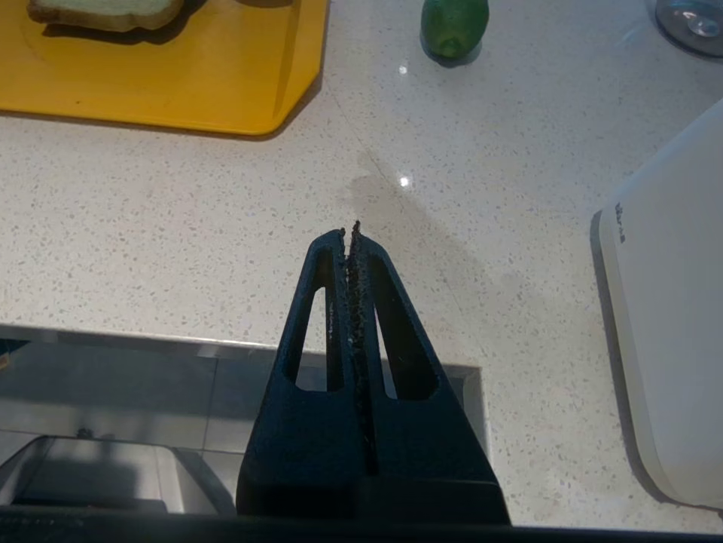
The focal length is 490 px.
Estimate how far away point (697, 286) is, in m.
0.28
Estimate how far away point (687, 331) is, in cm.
28.8
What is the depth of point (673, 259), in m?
0.30
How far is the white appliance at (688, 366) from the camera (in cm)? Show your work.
True size ≈ 23.4 cm
Endpoints: (688, 127), (688, 503)
Size in the image = 503 - 127 = 376 px
Distance = focal length × true size / size in the image = 490 × 23.4 / 376 = 30.5 cm
